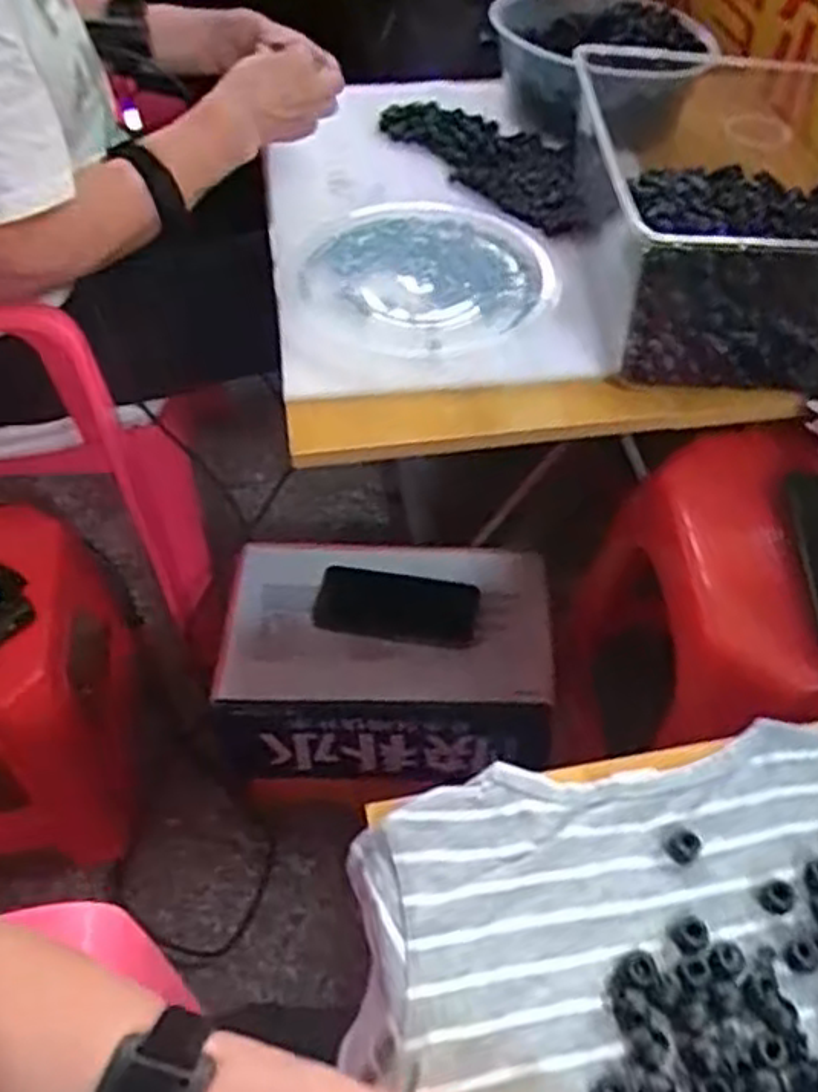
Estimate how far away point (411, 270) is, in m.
0.779
